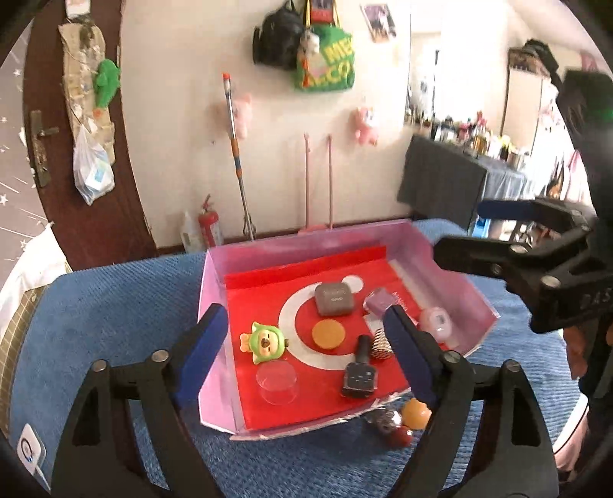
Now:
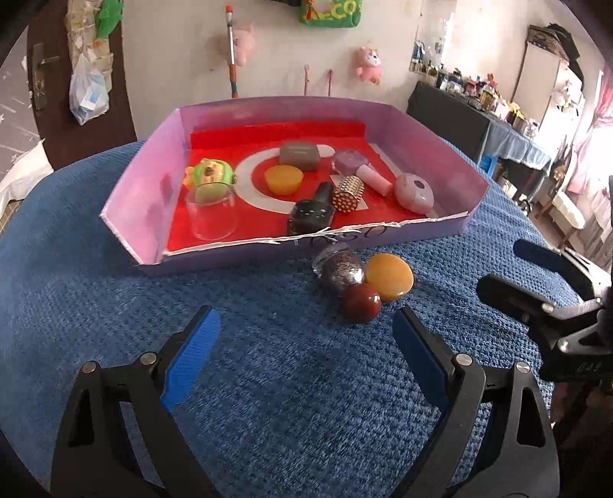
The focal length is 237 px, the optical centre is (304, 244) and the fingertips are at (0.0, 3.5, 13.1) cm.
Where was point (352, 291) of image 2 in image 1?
[394, 434]
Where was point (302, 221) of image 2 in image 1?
[355, 389]
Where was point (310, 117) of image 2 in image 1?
[336, 248]
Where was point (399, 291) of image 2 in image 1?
[424, 423]
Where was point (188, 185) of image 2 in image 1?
[245, 352]
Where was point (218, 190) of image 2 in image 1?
[276, 358]
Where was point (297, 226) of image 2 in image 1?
[351, 393]
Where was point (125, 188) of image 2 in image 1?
[206, 380]
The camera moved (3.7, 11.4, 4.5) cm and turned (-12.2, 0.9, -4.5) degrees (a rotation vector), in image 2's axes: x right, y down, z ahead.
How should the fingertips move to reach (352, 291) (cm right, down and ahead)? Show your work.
Match in image 1: (394, 434)
Lens distortion: too large to triangulate
Estimated depth ≈ 14.2 cm
Right of the camera = (x - centre x) * depth / focal length = (352 - 304) * 14.2 / 237 = 2.9 cm
Down from the camera = (y - centre y) * depth / focal length = (291 - 244) * 14.2 / 237 = 2.8 cm
From the fingertips = (right, down, depth) - fingertips = (2.9, 2.8, 14.2) - (0.0, 3.5, 13.1) = (2.9, -0.7, 1.1) cm
Between the fingers? maybe
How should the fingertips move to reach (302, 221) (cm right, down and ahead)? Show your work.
Match in image 1: (355, 389)
Lens distortion: too large to triangulate
Estimated depth ≈ 17.5 cm
Right of the camera = (x - centre x) * depth / focal length = (302 - 304) * 17.5 / 237 = -0.1 cm
Down from the camera = (y - centre y) * depth / focal length = (221 - 244) * 17.5 / 237 = -1.7 cm
From the fingertips = (right, down, depth) - fingertips = (-0.1, -1.7, 17.5) - (0.0, 3.5, 13.1) = (-0.1, -5.2, 4.4) cm
Between the fingers? no
